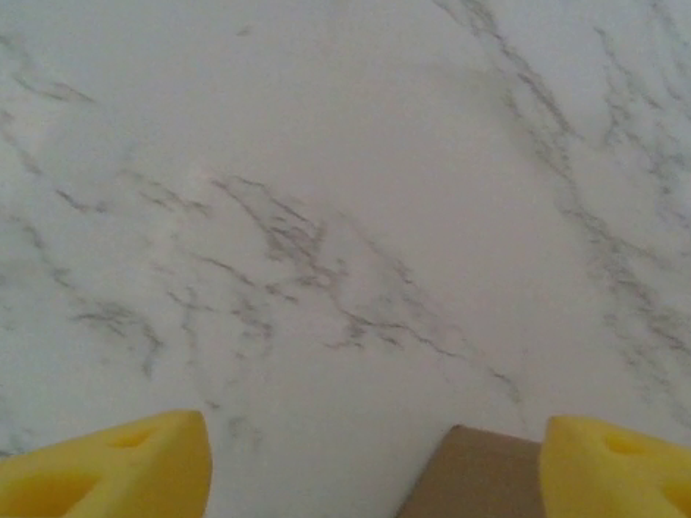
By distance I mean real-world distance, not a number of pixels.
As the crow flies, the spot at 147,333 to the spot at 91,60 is 8.0 centimeters.
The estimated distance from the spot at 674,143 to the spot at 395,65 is 14.8 centimeters.
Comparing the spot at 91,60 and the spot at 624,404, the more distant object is the spot at 624,404.
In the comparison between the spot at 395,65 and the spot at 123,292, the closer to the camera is the spot at 123,292.
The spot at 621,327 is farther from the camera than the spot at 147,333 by 7.1 centimeters.
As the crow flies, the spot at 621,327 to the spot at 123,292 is 19.3 centimeters.
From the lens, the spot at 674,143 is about 26.2 centimeters away.
